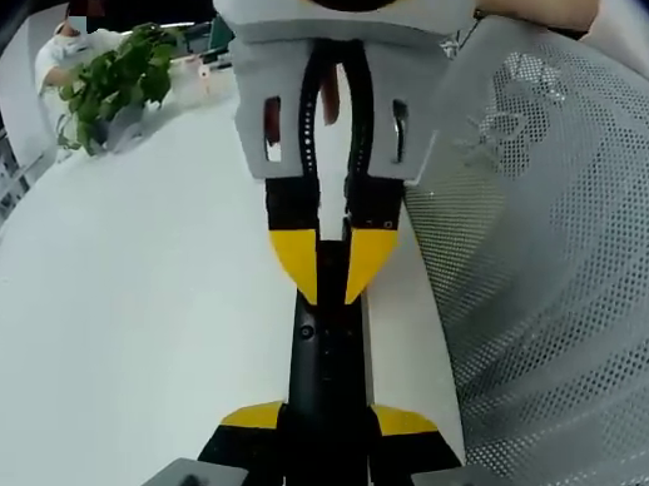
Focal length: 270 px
I'd like the distance from the camera to the table at (142,315). No need to be exact. Answer: approximately 15 centimetres
I'd like the distance from the camera to the black remote at (325,377). No need to be exact. Answer: approximately 11 centimetres
I'd like the distance from the camera to point (169,87). No need to be exact. Answer: approximately 49 centimetres
I'd like the distance from the camera to point (254,413). No need to be exact. Answer: approximately 8 centimetres
I'd like the distance from the camera to point (528,117). No need to be exact. Answer: approximately 17 centimetres
I'd like the distance from the camera to point (521,99). No need to be exact. Answer: approximately 17 centimetres
Quick one: depth of point (129,242)? No need to be exact. Answer: approximately 21 centimetres
Estimate the camera's range to point (333,199). No need to be exact. Answer: approximately 24 centimetres
